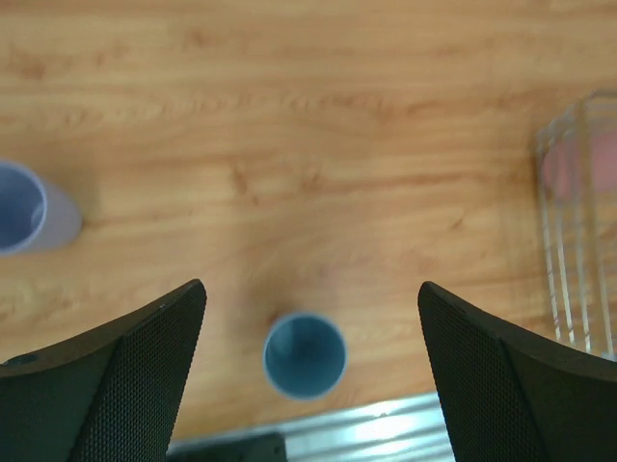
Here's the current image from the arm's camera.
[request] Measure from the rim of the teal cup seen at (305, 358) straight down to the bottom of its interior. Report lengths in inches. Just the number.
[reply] 4
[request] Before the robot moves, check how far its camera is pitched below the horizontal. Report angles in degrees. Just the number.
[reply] 80
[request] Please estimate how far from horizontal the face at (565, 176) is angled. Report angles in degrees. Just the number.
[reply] 89
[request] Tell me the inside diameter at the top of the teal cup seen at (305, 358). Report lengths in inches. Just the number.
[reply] 3
